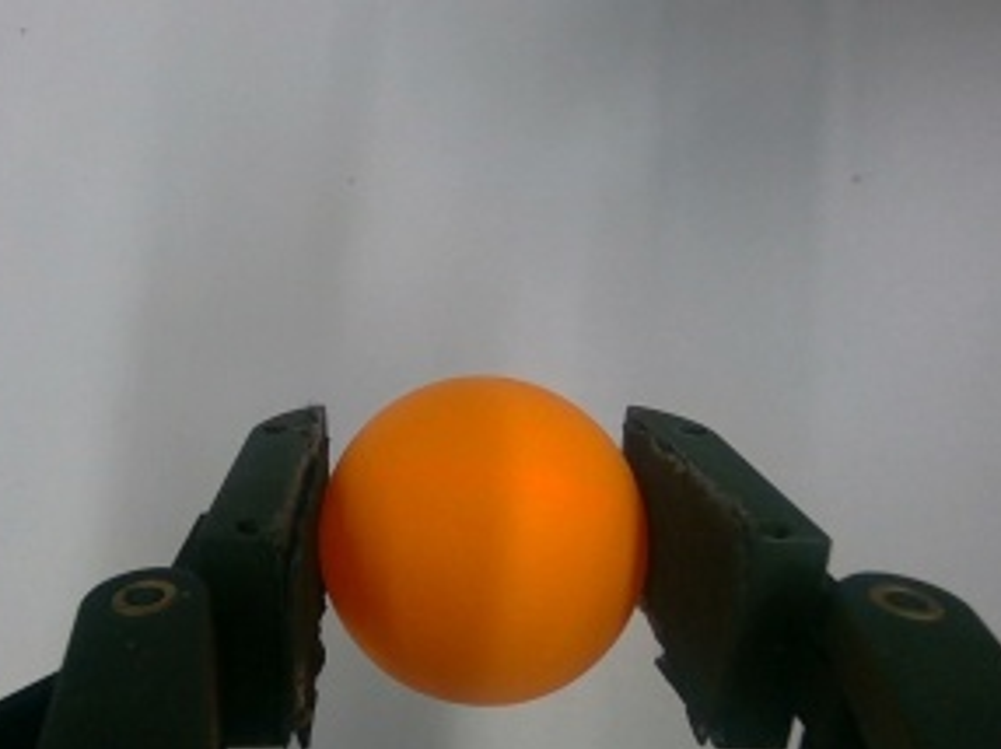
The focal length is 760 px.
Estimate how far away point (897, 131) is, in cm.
19.8
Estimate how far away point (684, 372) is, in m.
0.20
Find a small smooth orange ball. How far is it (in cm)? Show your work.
Position in the image: (484, 519)
Edges: (320, 540), (642, 540)
Apparent size = 642 − 320 = 322 px
Actual size ≈ 3.3 cm
Depth = focal length × actual size / apparent size = 760 × 3.3 / 322 = 7.8 cm
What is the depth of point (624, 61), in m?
0.21
